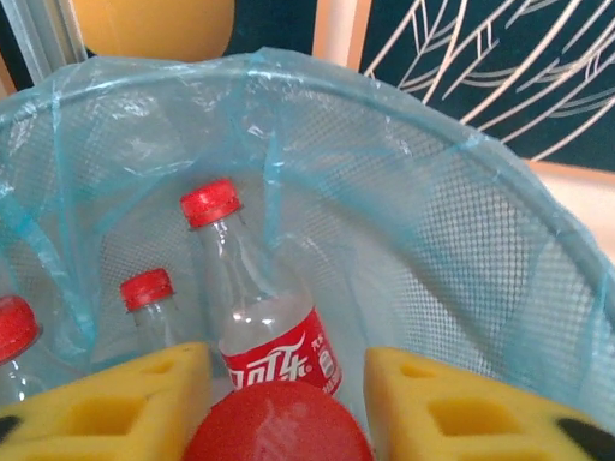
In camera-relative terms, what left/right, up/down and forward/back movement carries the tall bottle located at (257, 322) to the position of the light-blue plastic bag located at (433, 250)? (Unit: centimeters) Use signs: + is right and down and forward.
[8.1, -3.7, -1.5]
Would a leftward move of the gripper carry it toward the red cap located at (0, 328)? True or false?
true
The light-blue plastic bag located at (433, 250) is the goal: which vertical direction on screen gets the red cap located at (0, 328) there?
up
